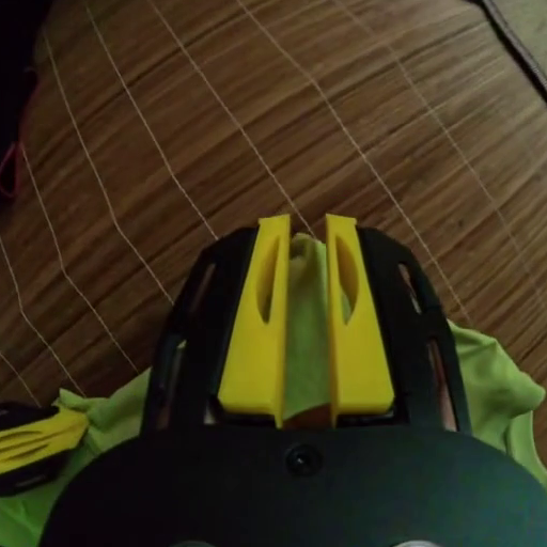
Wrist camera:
Say the depth of the point at x=483, y=329. Measure in millimeters.
Approx. 188 mm

Could you tell me how far apart the point at x=495, y=413 and the point at x=128, y=194 really are? Measure in millimeters.
Approx. 332 mm

the depth at the point at x=128, y=194? Measure in millimeters.
Approx. 198 mm

